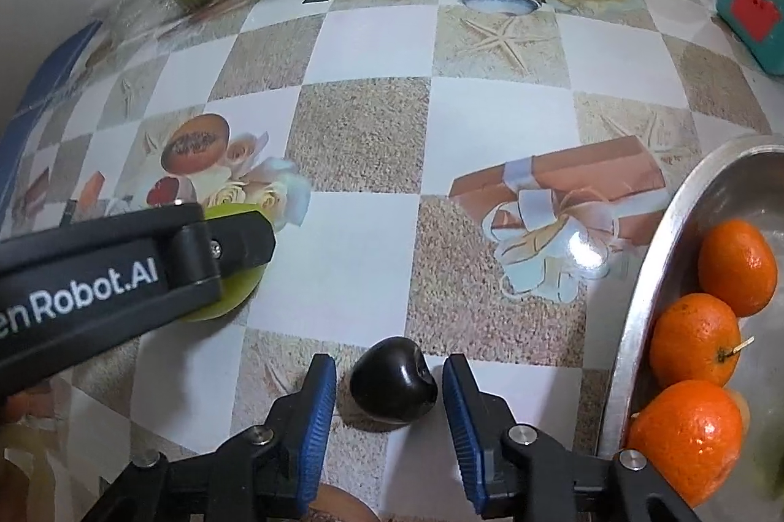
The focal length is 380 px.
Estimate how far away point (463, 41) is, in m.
0.164
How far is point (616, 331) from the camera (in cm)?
11.9
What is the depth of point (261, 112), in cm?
17.9
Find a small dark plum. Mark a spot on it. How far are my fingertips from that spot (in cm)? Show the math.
Where the fingertips would meet: at (388, 372), depth ≈ 12.9 cm
Small dark plum: at (392, 390), depth ≈ 11.3 cm
Forward = object depth − fingertip depth = 11.3 − 12.9 = -1.6 cm
Right of the fingertips ≈ 0.1 cm
Down from the fingertips ≈ 0.1 cm
Distance = √(forward² + right² + down²) = √((-1.6)² + 0.1² + 0.1²) = 1.6 cm
